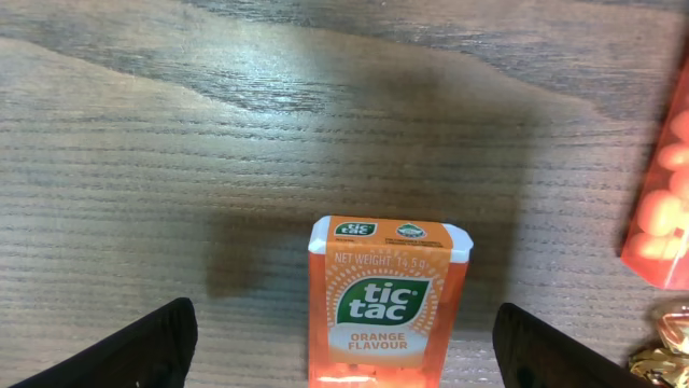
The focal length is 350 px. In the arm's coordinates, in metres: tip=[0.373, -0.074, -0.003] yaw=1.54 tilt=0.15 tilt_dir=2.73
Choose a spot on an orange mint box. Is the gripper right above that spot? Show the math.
Orange mint box: pixel (389, 302)
Where the gripper would land: (337, 324)
Error right in the picture: about 0.014 m
Error up in the picture: about 0.009 m
Picture right, in the arm's axes = (cos(yaw), sin(yaw)) = (cos(1.54), sin(1.54)) = (0.031, 1.000)
Picture up, in the arm's axes = (-sin(yaw), cos(yaw)) = (-1.000, 0.031)
Move = error right * picture right + error up * picture up = 0.014 * (0.031, 1.000) + 0.009 * (-1.000, 0.031) = (-0.009, 0.014) m
Target = tip + move = (0.373, -0.074) + (-0.009, 0.014) = (0.364, -0.060) m
Distance to move = sqrt((-0.009)^2 + 0.014^2) = 0.017 m
Lined up (within 0.02 m)? 0.017 < 0.02, so yes
